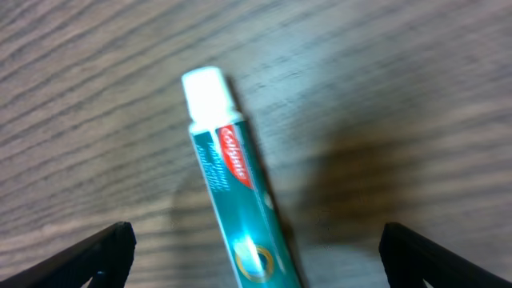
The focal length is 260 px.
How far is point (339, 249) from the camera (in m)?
0.110
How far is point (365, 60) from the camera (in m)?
0.102
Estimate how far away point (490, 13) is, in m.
0.093
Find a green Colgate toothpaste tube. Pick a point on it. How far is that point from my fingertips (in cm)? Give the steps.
Where the fingertips would meet: pixel (253, 238), depth ≈ 9.5 cm
Green Colgate toothpaste tube: pixel (264, 267), depth ≈ 9.8 cm
Ahead = object depth - fingertip depth = 9.8 - 9.5 = 0.3 cm
Right of the fingertips ≈ 0.4 cm
Down from the fingertips ≈ 1.2 cm
Total distance = √(ahead² + right² + down²) = √(0.3² + 0.4² + 1.2²) = 1.3 cm
